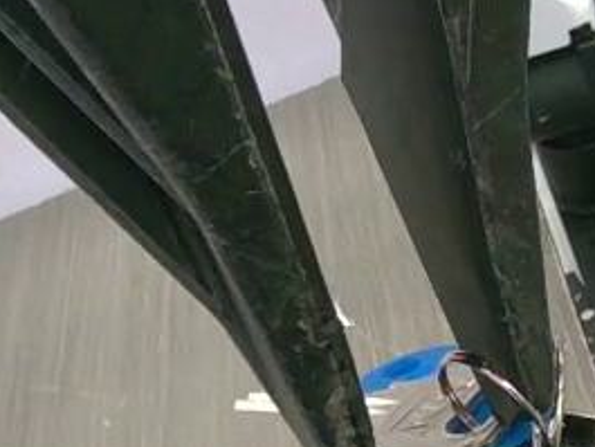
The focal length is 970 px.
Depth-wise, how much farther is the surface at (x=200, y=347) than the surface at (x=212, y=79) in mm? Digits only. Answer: 622
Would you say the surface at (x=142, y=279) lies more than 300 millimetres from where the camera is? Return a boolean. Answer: true
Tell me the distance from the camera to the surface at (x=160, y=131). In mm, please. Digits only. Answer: 97
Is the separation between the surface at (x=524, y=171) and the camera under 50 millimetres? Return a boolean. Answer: false
